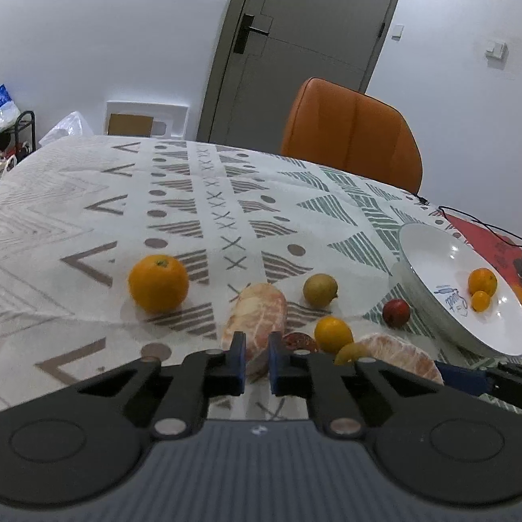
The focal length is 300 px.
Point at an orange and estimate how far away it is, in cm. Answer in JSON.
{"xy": [157, 281], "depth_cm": 17.2}
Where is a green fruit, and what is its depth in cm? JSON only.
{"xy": [320, 287], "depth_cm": 22.1}
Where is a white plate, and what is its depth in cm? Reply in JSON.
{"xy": [441, 262], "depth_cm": 33.4}
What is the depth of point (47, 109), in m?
1.175
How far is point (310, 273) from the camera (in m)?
0.255
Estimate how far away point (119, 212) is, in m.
0.250
